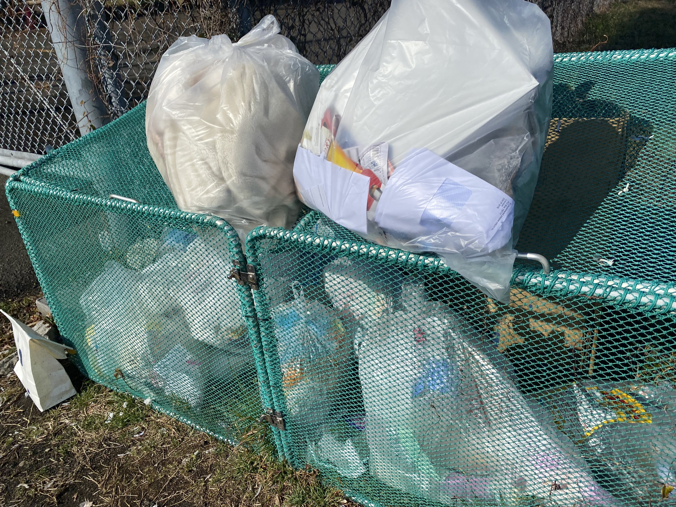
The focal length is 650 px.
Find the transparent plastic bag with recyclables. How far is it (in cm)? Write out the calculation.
Location: (232, 125)
Opposite edges: (226, 36), (241, 236)
Span in pixels = √((241 − 226)² + (236 − 36)²) = 201 px
True span ≈ 45.0 cm
Distance from the camera = focal length × true span ÷ span in pixels = 650 × 45.0 ÷ 201 = 145.5 cm
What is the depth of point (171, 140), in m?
1.474
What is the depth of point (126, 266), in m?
1.603
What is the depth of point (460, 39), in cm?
117.2
